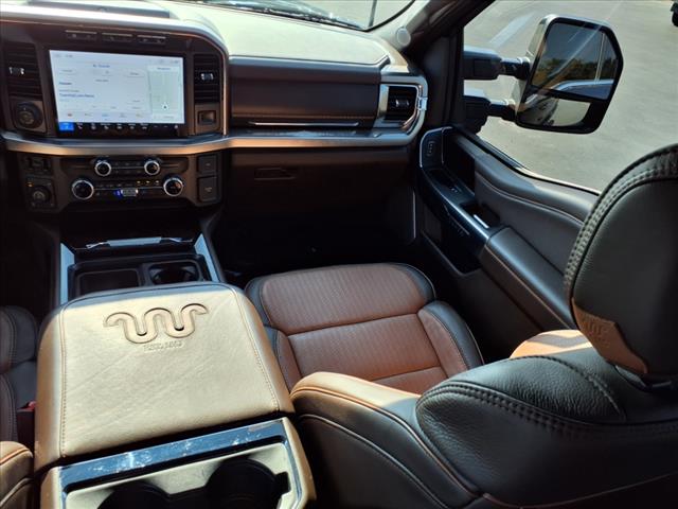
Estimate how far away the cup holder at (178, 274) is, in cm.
122.5
